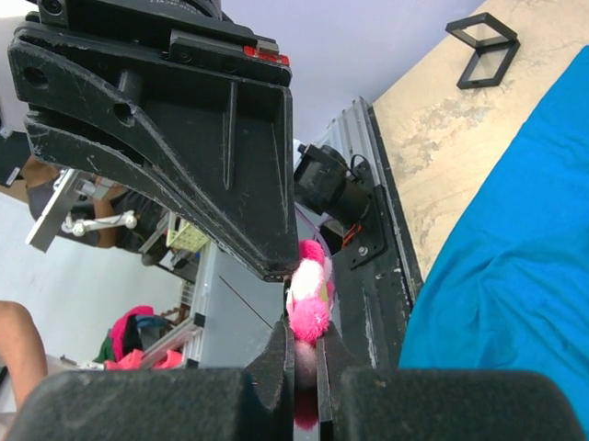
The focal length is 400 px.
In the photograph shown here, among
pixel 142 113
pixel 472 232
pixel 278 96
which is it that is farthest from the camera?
pixel 472 232

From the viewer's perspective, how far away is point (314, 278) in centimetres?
13.3

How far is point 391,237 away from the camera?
55.5 cm

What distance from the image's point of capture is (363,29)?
0.704m

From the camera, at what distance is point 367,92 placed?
31.32 inches

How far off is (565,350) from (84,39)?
394 millimetres

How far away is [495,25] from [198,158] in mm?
526

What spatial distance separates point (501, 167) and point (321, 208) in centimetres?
23.4

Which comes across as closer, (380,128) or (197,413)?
(197,413)

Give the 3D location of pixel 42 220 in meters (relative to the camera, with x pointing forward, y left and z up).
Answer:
(1.252, 0.770, 0.001)

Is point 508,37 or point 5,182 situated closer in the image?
point 508,37

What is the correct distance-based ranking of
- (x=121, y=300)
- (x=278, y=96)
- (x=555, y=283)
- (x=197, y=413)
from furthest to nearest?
(x=121, y=300)
(x=555, y=283)
(x=278, y=96)
(x=197, y=413)

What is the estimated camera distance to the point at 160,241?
179.1 centimetres

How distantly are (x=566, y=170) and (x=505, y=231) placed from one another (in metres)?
0.086

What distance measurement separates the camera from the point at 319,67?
76.0 centimetres

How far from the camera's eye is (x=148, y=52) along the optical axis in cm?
15.5

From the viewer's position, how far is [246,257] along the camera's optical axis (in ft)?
0.470

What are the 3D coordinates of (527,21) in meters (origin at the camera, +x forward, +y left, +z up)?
(0.545, -0.329, 0.281)

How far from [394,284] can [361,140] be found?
1.043 feet

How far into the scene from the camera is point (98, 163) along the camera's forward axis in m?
0.171

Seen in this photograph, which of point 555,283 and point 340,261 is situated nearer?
point 555,283

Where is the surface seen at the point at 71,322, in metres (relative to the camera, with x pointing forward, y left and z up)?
(2.597, 1.424, -0.657)

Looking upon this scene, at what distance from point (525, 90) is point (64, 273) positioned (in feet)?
9.677
